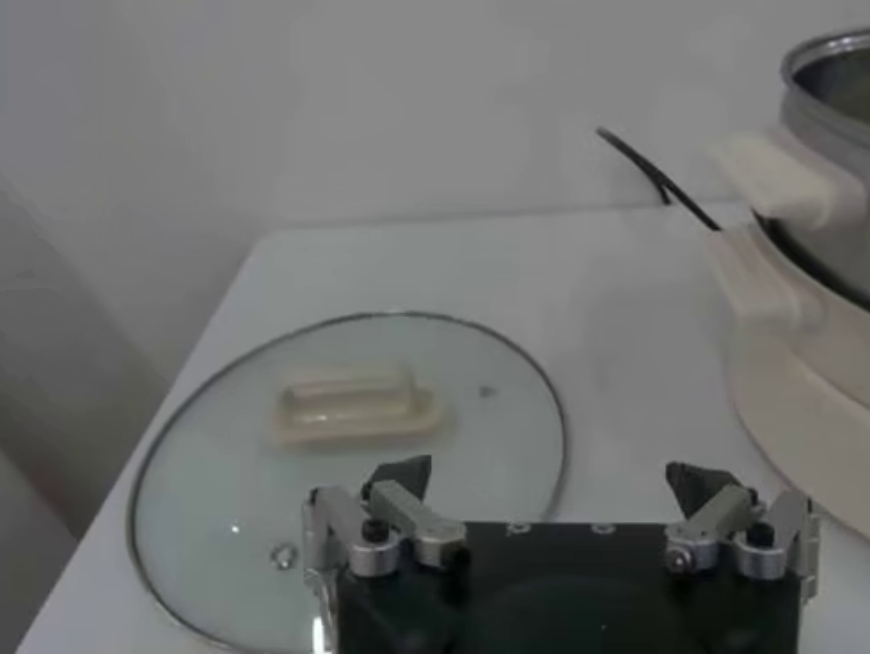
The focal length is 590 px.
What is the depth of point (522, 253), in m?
0.602
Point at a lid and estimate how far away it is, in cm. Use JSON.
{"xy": [222, 484], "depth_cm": 37.2}
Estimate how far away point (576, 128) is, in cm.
61.4
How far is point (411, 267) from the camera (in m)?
0.586
